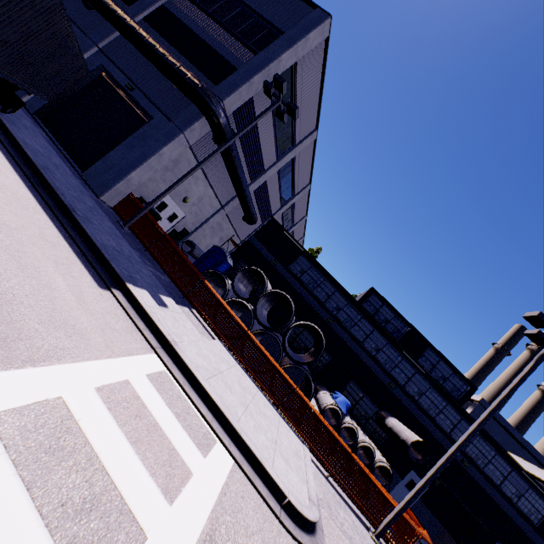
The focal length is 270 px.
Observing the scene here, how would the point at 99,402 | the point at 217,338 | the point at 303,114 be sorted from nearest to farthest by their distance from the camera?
the point at 99,402
the point at 217,338
the point at 303,114

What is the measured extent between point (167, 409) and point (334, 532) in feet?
19.8

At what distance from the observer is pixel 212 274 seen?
15477 mm

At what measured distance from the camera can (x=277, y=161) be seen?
21.6m

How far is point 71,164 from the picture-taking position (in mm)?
13250

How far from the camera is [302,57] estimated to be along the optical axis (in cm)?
1528

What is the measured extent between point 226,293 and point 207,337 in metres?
4.31

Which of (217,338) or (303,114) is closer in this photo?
(217,338)

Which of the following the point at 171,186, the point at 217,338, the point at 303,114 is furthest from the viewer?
the point at 303,114

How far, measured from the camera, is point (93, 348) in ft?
14.9

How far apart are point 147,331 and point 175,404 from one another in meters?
2.00

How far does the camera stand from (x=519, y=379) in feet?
32.6

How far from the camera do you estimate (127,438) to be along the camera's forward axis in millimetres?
3703

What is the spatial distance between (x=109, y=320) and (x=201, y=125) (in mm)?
11604

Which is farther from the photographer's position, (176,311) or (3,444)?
(176,311)

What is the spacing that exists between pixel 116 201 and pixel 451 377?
26095 mm

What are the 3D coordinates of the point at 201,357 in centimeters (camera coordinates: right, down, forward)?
(-203, 244, 776)

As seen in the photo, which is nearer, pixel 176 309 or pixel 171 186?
pixel 176 309

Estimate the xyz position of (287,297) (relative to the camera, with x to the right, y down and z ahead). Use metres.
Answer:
(0.78, 1.28, 13.41)

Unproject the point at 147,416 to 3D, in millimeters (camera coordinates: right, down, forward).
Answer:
(-2012, 2328, 4395)

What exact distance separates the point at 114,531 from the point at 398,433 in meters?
15.9

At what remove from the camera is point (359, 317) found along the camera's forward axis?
791 inches

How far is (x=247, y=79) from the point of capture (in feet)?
44.9
